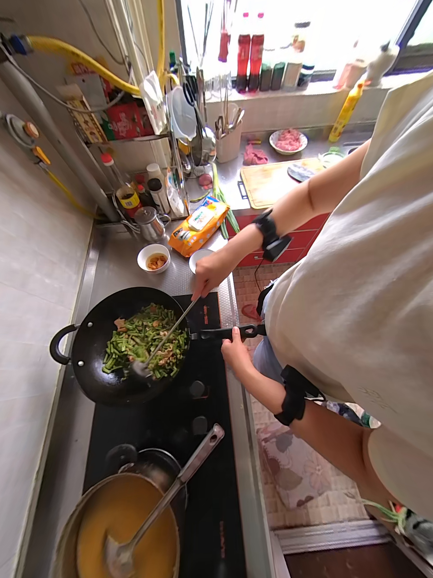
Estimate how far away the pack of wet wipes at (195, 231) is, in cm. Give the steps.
Opposite edges: (223, 202), (176, 251)
Real span ≈ 29.5 cm
Apparent span = √((223 − 176)² + (251 − 202)²) = 68 px
Focal length ≈ 180 px
Distance from the camera = focal length × real span / apparent span = 180 × 29.5 / 68 = 78.1 cm
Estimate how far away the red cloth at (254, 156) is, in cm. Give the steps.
Opposite edges: (243, 158), (267, 158)
Real span ≈ 14.0 cm
Apparent span = 267 − 243 = 24 px
Distance from the camera = focal length × real span / apparent span = 180 × 14.0 / 24 = 105.0 cm
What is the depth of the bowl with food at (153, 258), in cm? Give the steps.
Opposite edges: (136, 258), (170, 258)
Real span ≈ 14.0 cm
Apparent span = 170 − 136 = 34 px
Distance from the camera = focal length × real span / apparent span = 180 × 14.0 / 34 = 74.1 cm
